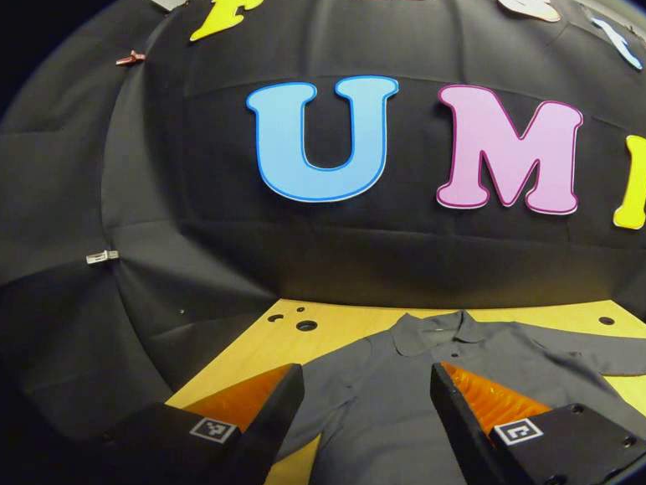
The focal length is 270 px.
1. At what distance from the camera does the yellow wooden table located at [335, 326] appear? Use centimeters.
About 61.7cm.
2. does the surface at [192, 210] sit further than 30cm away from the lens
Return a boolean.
True
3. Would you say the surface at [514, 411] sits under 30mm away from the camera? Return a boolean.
False
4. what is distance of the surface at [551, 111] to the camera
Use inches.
About 14.0in.
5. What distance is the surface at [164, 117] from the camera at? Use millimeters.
About 598mm.
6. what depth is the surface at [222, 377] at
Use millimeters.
About 431mm.
